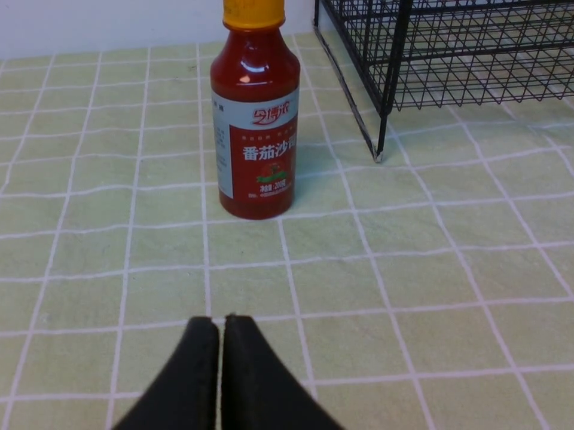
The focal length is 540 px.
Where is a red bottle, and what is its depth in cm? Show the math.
Location: (255, 66)
Opposite edges: (213, 109), (298, 109)
Size in pixels = 298 - 213 = 85 px
Actual size ≈ 4.9 cm
Depth = focal length × actual size / size in pixels = 540 × 4.9 / 85 = 31.1 cm
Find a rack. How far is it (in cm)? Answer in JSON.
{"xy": [481, 31], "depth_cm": 50.8}
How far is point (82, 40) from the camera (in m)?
0.549
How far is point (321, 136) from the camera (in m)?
0.415
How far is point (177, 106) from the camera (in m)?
0.464
